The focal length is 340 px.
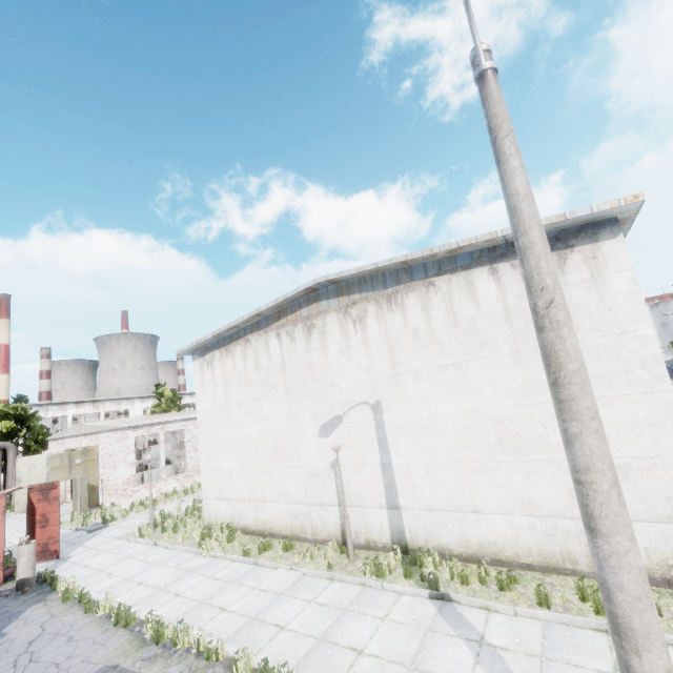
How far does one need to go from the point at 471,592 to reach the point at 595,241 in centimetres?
872

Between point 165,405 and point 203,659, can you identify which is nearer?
point 203,659

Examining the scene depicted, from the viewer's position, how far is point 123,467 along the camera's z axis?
2145 cm

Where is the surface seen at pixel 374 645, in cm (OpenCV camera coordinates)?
(75, 602, 656)

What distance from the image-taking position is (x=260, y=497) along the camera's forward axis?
13.3m

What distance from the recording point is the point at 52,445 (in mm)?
27969

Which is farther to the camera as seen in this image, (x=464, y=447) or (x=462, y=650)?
(x=464, y=447)

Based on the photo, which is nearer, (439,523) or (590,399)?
(590,399)

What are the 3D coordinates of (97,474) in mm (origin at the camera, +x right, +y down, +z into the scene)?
(-16496, 9535, 23203)

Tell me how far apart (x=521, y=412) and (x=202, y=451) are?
43.4ft

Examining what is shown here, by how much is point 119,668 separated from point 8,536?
18.4 meters

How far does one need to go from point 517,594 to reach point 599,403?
466cm

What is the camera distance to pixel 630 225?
8.43 meters

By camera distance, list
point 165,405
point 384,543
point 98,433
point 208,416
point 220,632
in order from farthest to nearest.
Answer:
1. point 165,405
2. point 98,433
3. point 208,416
4. point 384,543
5. point 220,632

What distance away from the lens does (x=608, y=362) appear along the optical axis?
7719mm

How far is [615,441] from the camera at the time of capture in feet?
24.8

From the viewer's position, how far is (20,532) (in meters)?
19.1

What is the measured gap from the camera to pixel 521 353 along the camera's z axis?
869cm

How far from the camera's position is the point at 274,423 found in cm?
1312

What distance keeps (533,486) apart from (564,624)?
8.77ft

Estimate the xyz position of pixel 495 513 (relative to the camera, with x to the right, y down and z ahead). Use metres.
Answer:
(4.14, 4.60, 8.73)

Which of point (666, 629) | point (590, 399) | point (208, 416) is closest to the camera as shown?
point (590, 399)

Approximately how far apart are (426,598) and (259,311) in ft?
33.6
